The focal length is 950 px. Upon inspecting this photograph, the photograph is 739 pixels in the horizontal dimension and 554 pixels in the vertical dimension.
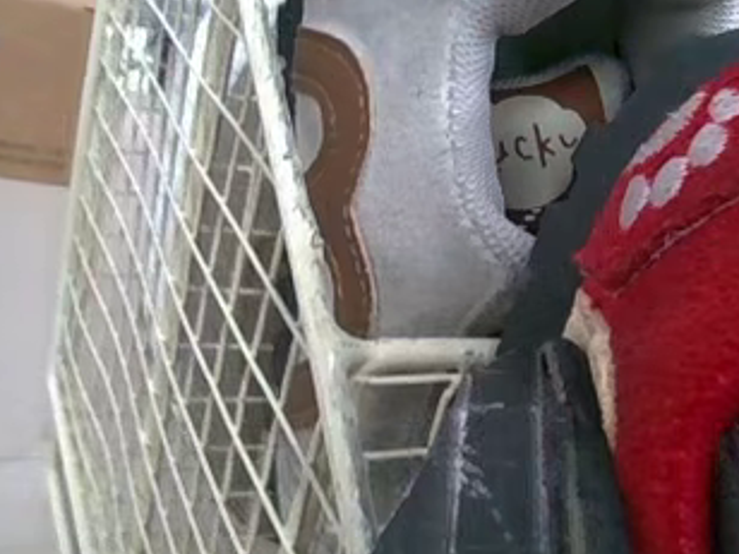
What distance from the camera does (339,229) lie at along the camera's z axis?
12.6 centimetres

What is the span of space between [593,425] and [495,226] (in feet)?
0.168

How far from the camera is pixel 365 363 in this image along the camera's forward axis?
112 millimetres

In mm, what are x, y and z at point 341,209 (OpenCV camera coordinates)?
(-3, -9, 126)

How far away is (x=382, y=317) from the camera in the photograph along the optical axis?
122 mm

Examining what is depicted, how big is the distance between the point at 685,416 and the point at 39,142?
423 mm

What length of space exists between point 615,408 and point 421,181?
0.056 metres

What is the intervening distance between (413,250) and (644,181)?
0.039 metres

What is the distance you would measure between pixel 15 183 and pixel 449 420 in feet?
1.359

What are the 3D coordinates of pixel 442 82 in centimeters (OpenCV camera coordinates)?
(0.9, -2.4, 11.8)

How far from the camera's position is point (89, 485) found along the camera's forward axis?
0.251 m

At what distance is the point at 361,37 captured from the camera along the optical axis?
5.10 inches

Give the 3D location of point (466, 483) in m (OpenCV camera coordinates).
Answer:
(0.006, 0.013, 0.062)

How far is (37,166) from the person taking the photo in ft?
1.482

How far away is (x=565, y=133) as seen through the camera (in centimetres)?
13.3

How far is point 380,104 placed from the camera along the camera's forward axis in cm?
12.5

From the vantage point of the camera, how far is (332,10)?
135mm
